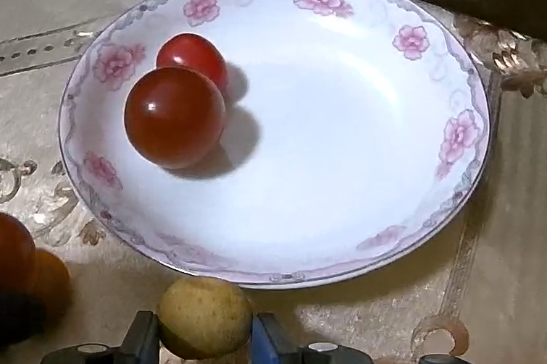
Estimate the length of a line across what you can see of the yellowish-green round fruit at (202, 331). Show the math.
Actual span ≈ 2.3 cm
Opposite edges: (200, 361), (208, 278)
Apparent span = √((208 − 200)² + (361 − 278)²) = 83 px
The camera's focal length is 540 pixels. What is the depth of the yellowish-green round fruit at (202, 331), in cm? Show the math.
Depth = focal length × actual span / apparent span = 540 × 2.3 / 83 = 15.0 cm
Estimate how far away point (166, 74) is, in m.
0.208
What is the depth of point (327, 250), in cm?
19.4
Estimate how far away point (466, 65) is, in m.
0.214
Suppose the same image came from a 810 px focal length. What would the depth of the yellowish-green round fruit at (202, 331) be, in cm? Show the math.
Depth = focal length × actual span / apparent span = 810 × 2.3 / 83 = 22.4 cm
